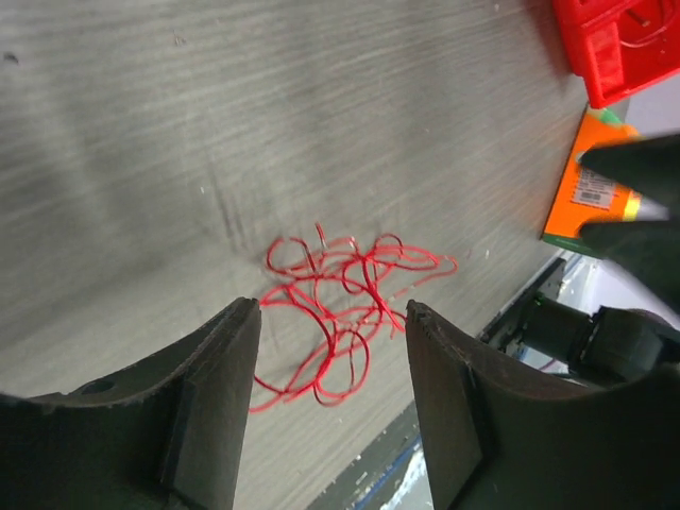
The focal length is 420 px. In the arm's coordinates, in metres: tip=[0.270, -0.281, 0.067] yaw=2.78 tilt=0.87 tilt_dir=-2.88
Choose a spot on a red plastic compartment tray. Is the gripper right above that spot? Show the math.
Red plastic compartment tray: at (608, 58)
Spot straight below the gripper: (246, 262)
Error right in the picture ≈ 0.295 m
Error up in the picture ≈ 0.091 m
Picture right, in the arm's axes = (cos(yaw), sin(yaw)) = (cos(2.78), sin(2.78)) = (-0.935, 0.354)
Picture up, in the arm's axes = (-sin(yaw), cos(yaw)) = (-0.354, -0.935)
Move = error right × picture right + error up × picture up = 0.295 × (-0.935, 0.354) + 0.091 × (-0.354, -0.935) = (-0.308, 0.019) m
Goal = tip + move = (0.270, -0.281) + (-0.308, 0.019) = (-0.038, -0.262) m
Length of the move = √((-0.308)² + 0.019²) = 0.309 m
Lined up (within 0.02 m)? 0.309 ≥ 0.02, so no
